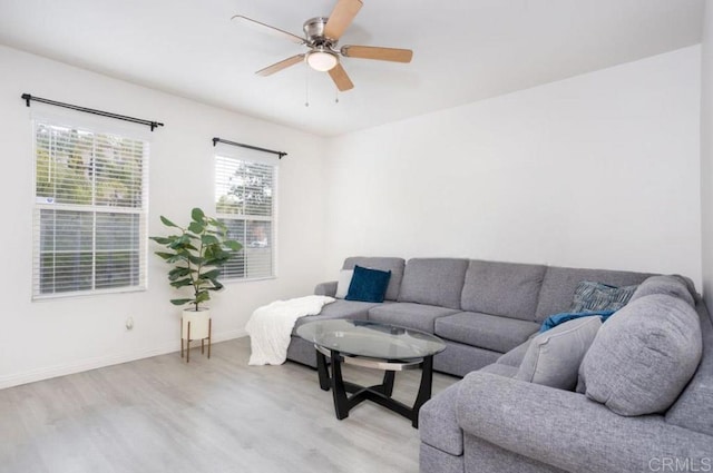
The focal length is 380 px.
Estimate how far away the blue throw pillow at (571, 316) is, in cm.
186.2
